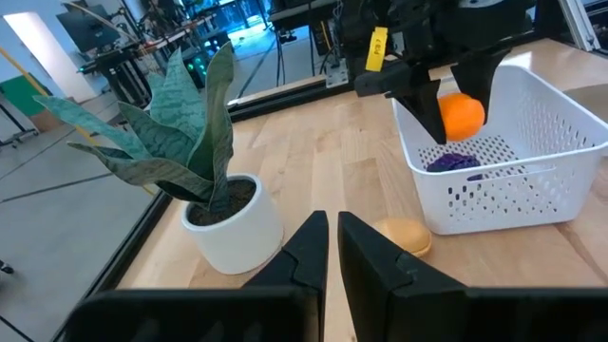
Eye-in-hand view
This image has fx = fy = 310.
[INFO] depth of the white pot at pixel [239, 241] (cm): 32.3
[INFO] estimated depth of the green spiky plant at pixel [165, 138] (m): 0.286
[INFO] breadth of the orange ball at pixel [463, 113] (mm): 42
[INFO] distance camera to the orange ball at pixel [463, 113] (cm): 31.0
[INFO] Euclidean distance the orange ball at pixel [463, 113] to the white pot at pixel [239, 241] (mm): 265
